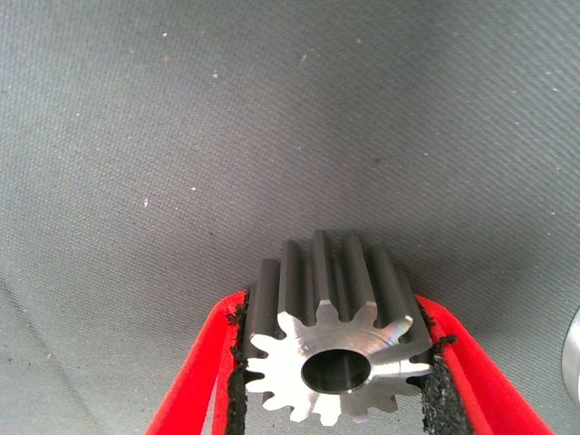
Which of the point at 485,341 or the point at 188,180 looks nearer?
the point at 188,180

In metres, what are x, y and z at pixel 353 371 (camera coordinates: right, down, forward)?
(0.013, 0.033, 0.078)

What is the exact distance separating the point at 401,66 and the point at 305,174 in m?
0.029

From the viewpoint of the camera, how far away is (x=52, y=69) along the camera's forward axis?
68mm

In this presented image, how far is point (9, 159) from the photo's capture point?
0.077 metres

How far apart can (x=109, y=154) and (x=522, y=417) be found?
92mm

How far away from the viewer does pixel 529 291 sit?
0.094 m

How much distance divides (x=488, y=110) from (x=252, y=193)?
52 mm

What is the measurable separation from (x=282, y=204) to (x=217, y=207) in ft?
0.050

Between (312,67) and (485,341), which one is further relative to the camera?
(485,341)

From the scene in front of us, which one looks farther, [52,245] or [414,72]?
[52,245]

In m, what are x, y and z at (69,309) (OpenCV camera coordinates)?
(-0.065, 0.025, 0.100)

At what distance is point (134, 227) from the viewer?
86 mm

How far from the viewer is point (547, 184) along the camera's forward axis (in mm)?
78

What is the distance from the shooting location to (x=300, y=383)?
0.076 metres

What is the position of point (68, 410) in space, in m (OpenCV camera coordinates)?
(-0.083, 0.069, 0.127)

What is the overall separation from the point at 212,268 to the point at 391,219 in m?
0.047

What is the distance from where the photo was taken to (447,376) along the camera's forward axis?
0.069 m

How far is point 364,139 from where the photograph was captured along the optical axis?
7.4 cm

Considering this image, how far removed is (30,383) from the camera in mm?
119
